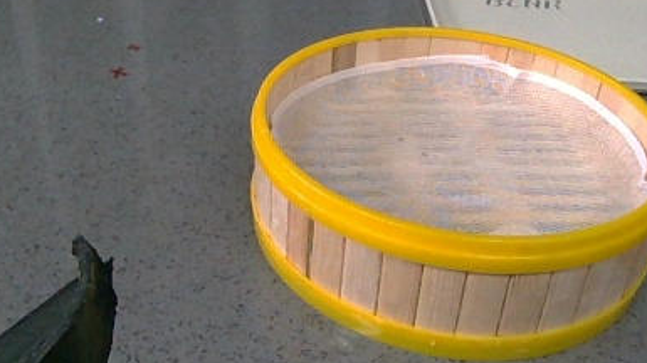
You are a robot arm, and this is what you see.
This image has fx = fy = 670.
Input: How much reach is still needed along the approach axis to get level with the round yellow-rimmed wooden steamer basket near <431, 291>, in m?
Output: Approximately 0.136 meters.
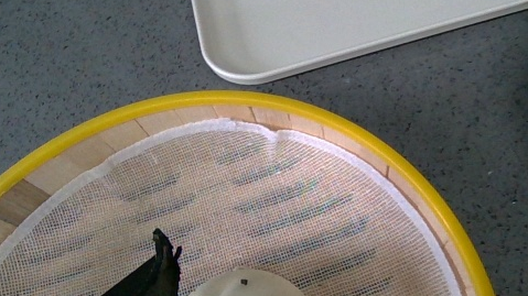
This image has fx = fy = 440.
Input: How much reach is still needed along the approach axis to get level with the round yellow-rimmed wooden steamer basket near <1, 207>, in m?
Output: Approximately 0.072 meters.
